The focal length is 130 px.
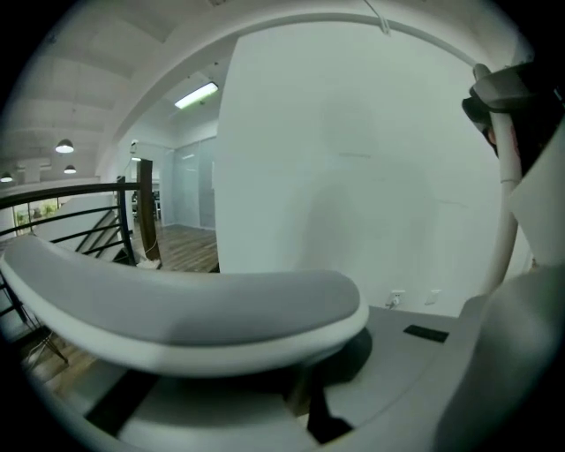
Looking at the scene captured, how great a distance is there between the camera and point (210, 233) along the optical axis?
2935 mm

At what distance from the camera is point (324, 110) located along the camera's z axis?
1.524ft

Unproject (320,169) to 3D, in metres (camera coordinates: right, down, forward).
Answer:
(0.156, -0.233, 0.525)

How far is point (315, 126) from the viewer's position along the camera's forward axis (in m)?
0.491

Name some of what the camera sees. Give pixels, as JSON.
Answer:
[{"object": "flat oblong grip", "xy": [190, 308]}]

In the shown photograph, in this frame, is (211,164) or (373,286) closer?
(373,286)

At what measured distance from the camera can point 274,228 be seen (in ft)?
2.057

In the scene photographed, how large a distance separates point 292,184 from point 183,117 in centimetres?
446.6

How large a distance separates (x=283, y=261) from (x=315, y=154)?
515 millimetres

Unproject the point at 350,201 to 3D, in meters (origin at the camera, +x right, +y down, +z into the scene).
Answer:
(0.281, -0.099, 0.518)

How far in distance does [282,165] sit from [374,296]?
78.5 cm

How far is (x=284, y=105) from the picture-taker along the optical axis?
0.498m

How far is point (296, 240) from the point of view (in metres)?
0.611

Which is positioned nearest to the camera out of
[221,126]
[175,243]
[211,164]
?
[221,126]

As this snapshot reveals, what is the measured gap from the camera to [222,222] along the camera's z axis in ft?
2.292

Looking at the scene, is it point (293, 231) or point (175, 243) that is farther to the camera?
point (175, 243)

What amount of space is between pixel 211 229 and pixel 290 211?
128.47 inches

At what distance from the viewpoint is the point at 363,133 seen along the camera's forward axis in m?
0.447
